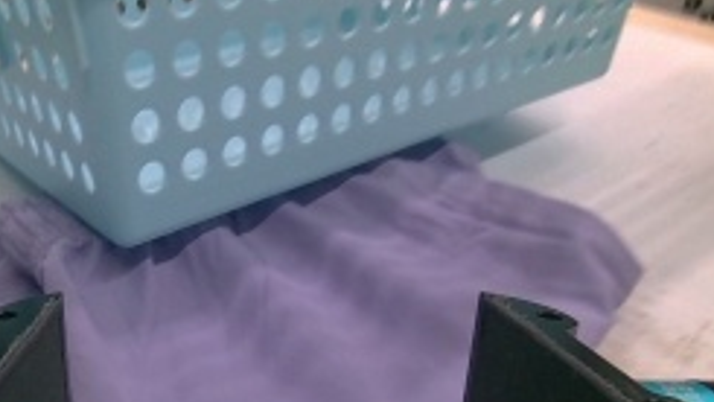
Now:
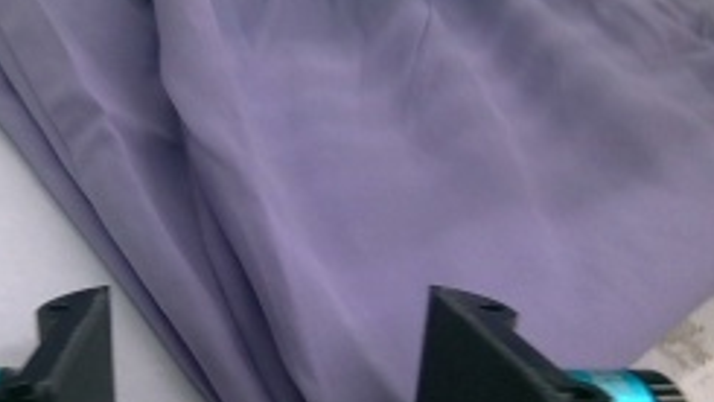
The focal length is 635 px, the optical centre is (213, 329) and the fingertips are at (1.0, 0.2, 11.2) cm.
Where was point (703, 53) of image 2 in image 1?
[486, 232]
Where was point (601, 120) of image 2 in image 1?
[421, 316]
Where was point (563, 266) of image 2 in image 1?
out of view
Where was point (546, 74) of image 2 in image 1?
[368, 291]
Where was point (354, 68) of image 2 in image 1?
[218, 331]
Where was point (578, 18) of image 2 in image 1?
[386, 233]
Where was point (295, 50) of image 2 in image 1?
[171, 331]
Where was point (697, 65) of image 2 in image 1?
[485, 242]
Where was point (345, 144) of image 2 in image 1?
out of view
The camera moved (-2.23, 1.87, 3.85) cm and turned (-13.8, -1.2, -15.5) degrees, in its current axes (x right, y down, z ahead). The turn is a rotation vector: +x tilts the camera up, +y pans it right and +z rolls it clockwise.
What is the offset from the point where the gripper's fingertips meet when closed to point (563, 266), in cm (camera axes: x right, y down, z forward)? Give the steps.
Same point in image 1: out of view, so can't triangulate
Estimated depth ~ 12.3 cm
Right of the camera = (x - centre x) * depth / focal length = (563 - 213) * 12.3 / 635 = 6.8 cm
Down from the camera = (y - centre y) * depth / focal length = (266 - 329) * 12.3 / 635 = -1.2 cm
Offset = (right, down, depth) - fingertips = (6.8, -1.2, 12.3) - (1.0, 0.2, 11.2) = (5.8, -1.4, 1.1) cm
Between the fingers? no
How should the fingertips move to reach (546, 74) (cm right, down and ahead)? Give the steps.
Same point in image 1: (368, 291)
Lens distortion: small
With the camera's turn undone = (368, 291) rotated by (13.8, 1.2, 15.5) degrees = (414, 181)
Shift in x = 414 - 546 = -132 px
Pixels from centre = 414 - 213 = 201 px
Depth = (focal length * move right - pixels from centre * move ahead) / shift = (635 * (-2.23) - 201 * 3.85) / (-132) = (-1416.05 - 773.85) / (-132) = -2189.9 / (-132) = 16.6 cm
Right of the camera ~ 8.8 cm
Down from the camera ~ -6.8 cm
Offset = (right, down, depth) - fingertips = (8.8, -6.8, 16.6) - (1.0, 0.2, 11.2) = (7.8, -7.0, 5.4) cm
Between the fingers? no
